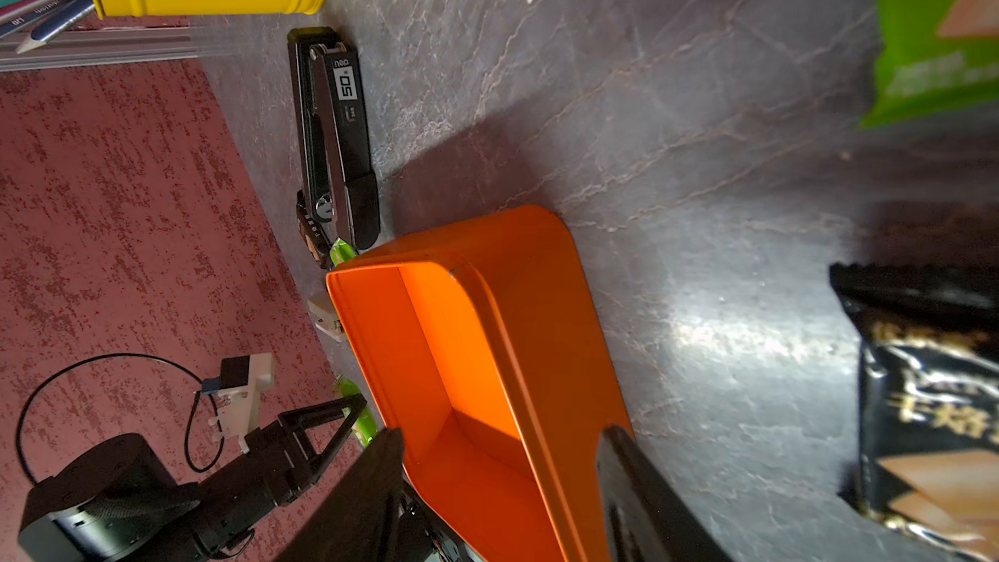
**Question:** So, are my fingers currently left of the black packet at (917, 333)?
**Answer:** yes

**Question:** Are my jaws positioned on the left of the green packet at (928, 83)?
**Answer:** yes

**Question:** To place the green packet at (928, 83) at the black packet at (917, 333), would a person move it down or up in the picture?
**Answer:** down

